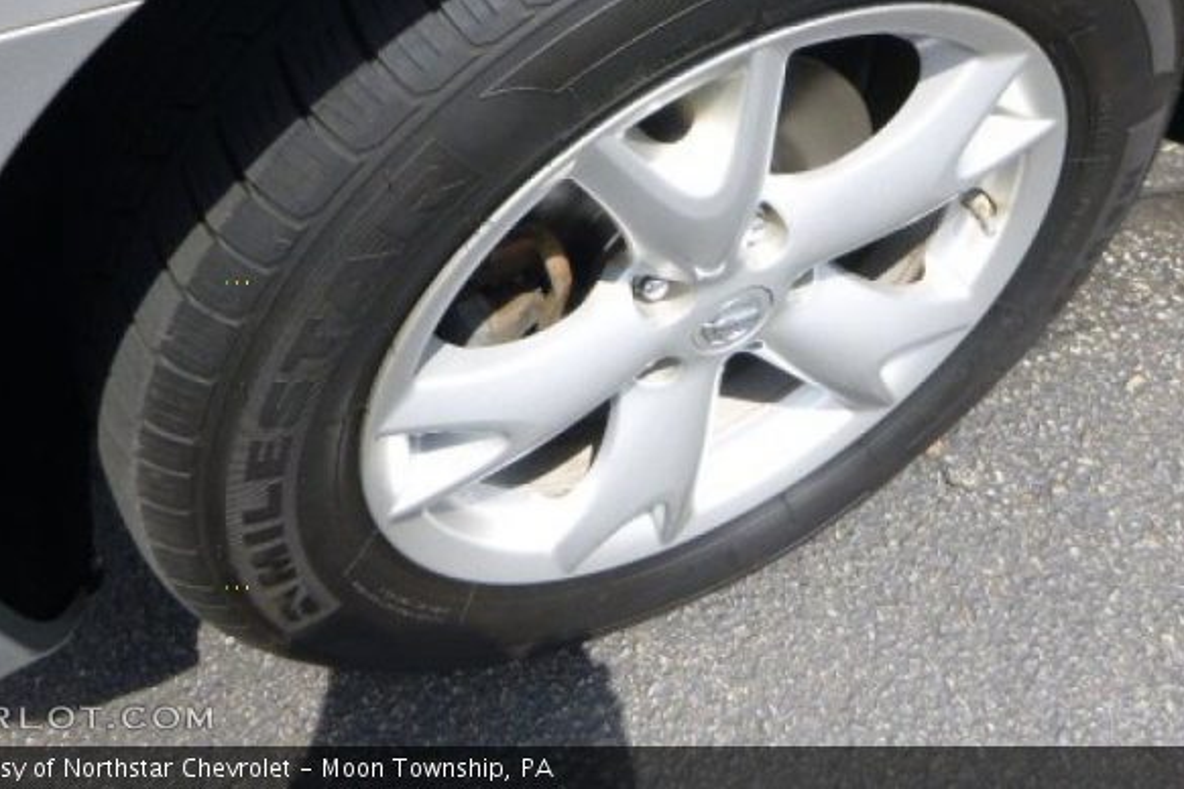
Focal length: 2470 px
distance camera to the silver alloy wheel at x=717, y=301 (cm): 136
the silver alloy wheel at x=717, y=301 length estimate (cm): 45
